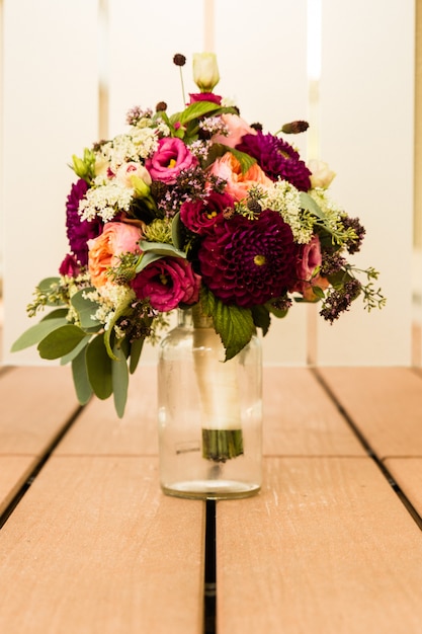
From where this photo was taken, how far away is the green leaf at [119, 381]? No need to be exact.
Answer:
1.4 m
Please tell me the depth of the glass jar vase as seen from the camera. No need to be exact.
Answer:
1.4 m
What distance separates the burgundy dahlia bloom at [249, 259] from the camera? No need to be exact.
Answer:
1.3 m
Between the green leaf at [119, 381] and the burgundy dahlia bloom at [249, 259], how far is it? No need to be exact.
Answer:
0.2 m
Estimate depth: the point at [139, 266]. No need to be exact.
Answer:
1.3 m
